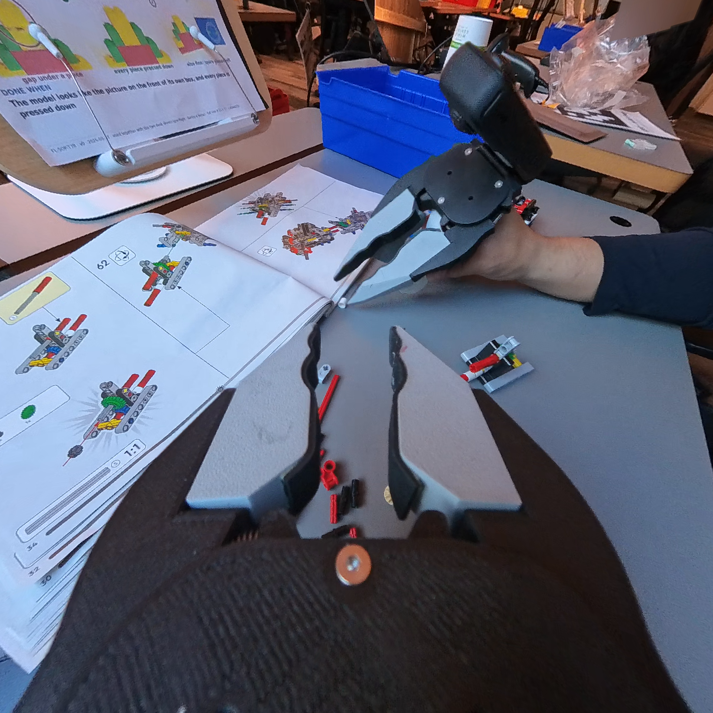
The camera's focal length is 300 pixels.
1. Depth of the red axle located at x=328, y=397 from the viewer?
8.9 inches
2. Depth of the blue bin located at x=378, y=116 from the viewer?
18.0 inches
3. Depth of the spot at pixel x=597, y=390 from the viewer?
10.5 inches
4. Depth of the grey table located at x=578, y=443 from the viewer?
9.1 inches
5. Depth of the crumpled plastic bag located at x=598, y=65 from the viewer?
26.1 inches
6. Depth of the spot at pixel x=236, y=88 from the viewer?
14.7 inches
